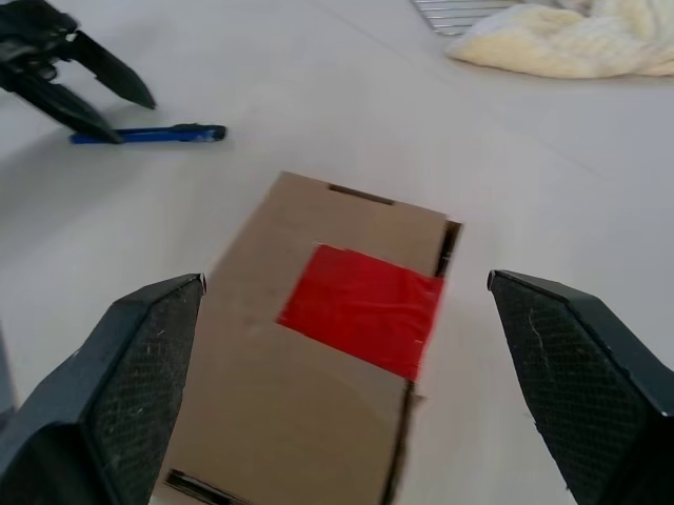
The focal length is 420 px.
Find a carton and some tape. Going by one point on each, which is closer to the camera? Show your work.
Carton: at (284, 421), depth ≈ 13.3 cm
Tape: at (362, 307), depth ≈ 16.1 cm
Compare the depths: 13.3 < 16.1
Closer to the camera: carton
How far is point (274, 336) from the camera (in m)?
0.15
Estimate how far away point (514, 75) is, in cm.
40.5
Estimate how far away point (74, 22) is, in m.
0.29
